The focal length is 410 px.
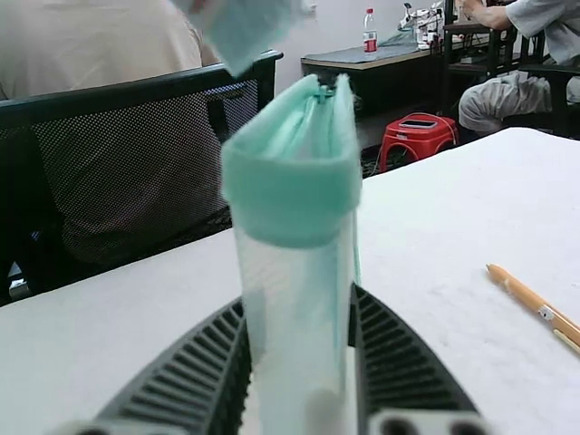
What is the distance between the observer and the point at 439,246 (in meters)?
0.435

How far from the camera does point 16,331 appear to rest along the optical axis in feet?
1.350

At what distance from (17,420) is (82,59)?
0.575 metres

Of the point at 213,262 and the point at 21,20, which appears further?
the point at 21,20

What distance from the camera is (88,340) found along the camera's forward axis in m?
0.374

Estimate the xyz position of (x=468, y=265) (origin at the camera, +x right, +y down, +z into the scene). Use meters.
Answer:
(0.173, 0.049, 0.401)

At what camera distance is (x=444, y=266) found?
405mm

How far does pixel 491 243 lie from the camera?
426mm

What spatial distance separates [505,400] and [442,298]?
106mm

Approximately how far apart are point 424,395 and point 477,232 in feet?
1.321

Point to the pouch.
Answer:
[290, 199]

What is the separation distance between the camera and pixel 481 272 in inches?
15.34

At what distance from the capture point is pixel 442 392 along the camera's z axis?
0.275 ft

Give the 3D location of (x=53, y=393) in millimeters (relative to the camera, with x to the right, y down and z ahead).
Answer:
(-190, 142, 326)

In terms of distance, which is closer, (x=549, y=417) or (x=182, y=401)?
(x=182, y=401)

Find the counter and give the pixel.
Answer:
(435, 236)

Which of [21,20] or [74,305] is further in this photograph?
[21,20]

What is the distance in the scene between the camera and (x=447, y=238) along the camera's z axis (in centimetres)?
44.4

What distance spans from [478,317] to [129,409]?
0.323 meters
